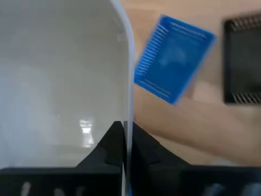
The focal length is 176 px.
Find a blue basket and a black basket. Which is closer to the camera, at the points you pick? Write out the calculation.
Blue basket: pixel (172, 57), depth ≈ 40.4 cm
Black basket: pixel (254, 60), depth ≈ 33.7 cm
Comparison: 33.7 < 40.4
Closer to the camera: black basket
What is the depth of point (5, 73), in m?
0.168
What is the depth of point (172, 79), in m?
0.410
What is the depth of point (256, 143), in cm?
35.3
